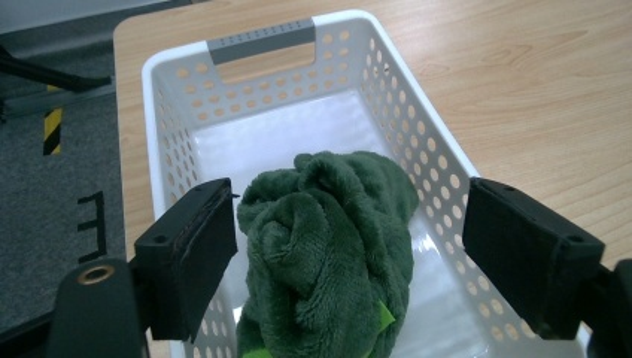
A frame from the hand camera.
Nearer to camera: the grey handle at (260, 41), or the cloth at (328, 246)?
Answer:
The cloth
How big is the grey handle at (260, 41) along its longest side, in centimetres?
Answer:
Approximately 7.9 cm
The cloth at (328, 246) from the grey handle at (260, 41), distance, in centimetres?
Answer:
Approximately 16.9 cm
